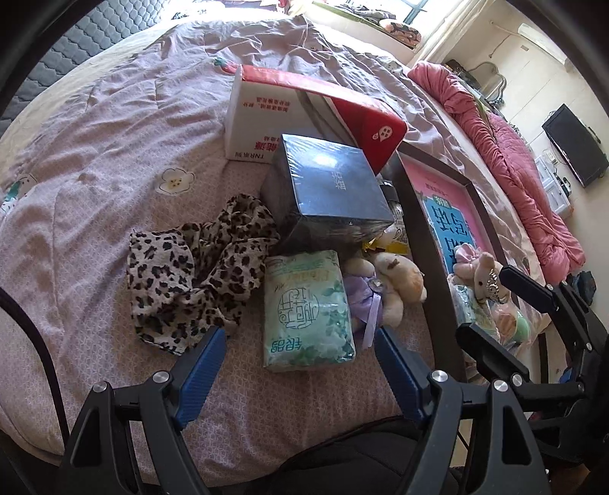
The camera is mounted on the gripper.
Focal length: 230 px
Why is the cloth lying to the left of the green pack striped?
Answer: It isn't striped; that cloth has a leopard-spot print.
Estimate the camera's range to the spot at pixel column 219, row 272. [cm]
Answer: approx. 13.0 cm
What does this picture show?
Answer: It shows a robotic gripper over a bed where boxes, a green pack, a leopard-print cloth and small plush toys are laid out.
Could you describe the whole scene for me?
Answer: A two-fingered black gripper with blue pads reaches over a bed covered in a wrinkled pinkish-mauve sheet, where boxes, a green plastic-wrapped pack, an animal-print cloth and small plush toys are gathered. A bright pink cover is bunched along the right side of the bed. Beyond it, a dark screen hangs on a pale wall, and a window lets in light at the top.
depth from camera for the cream teddy bear near column 400, row 282
[cm]
Answer: approx. 16.9 cm
